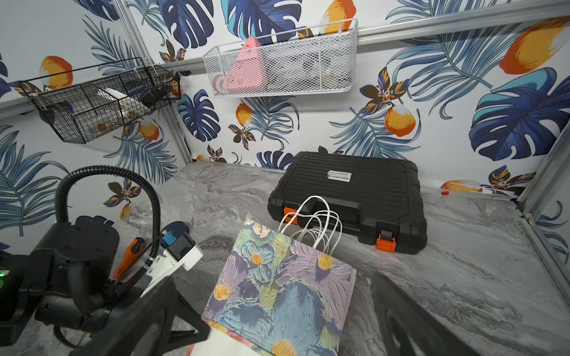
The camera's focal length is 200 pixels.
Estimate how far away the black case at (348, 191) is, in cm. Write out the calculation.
Real size ≈ 37.1 cm
Opposite edges: (283, 175), (423, 211)
Size in the image = √((423 - 283)² + (211 - 175)²) = 145 px
Depth = focal length × real size / size in the image = 200 × 37.1 / 145 = 51.2 cm
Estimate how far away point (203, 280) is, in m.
0.47
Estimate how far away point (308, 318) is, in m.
0.33
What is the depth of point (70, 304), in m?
0.24
